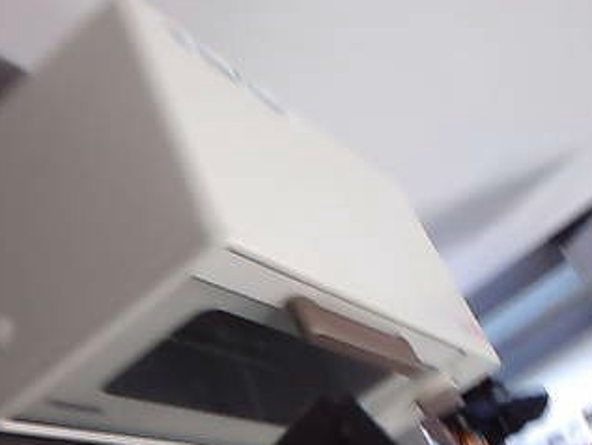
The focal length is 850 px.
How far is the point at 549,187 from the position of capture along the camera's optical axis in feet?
4.504

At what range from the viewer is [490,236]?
56.69 inches

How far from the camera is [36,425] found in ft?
1.595

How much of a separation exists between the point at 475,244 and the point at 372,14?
61.8 centimetres

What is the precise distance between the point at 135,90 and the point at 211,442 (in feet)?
0.878

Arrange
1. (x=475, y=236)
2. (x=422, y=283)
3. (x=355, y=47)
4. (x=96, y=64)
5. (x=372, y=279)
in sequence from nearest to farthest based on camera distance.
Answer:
(x=96, y=64)
(x=372, y=279)
(x=422, y=283)
(x=355, y=47)
(x=475, y=236)

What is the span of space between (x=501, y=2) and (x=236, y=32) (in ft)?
1.056

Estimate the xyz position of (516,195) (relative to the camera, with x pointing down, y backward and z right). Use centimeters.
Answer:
(-4.4, -135.9, 35.6)

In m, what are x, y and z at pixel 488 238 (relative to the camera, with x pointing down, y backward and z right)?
(0.027, -1.437, 0.329)

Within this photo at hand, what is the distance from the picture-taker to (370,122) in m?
1.078

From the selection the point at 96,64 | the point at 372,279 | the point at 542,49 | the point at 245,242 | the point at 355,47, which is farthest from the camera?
the point at 542,49

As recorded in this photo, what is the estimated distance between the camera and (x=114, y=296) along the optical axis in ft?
1.416

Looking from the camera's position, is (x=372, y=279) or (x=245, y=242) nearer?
(x=245, y=242)

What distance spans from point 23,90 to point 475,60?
2.165 ft

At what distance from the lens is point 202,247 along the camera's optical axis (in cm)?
41.1

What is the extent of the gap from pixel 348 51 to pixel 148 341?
0.584 m

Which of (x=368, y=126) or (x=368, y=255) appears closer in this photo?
(x=368, y=255)

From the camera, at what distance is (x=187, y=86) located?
510 mm

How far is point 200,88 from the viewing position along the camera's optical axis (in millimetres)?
526

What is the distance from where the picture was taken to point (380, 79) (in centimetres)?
101.8

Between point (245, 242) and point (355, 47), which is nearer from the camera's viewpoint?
point (245, 242)

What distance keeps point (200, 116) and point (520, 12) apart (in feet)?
2.086

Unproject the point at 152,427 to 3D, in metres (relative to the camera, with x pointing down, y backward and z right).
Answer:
(0.132, -0.547, -0.093)
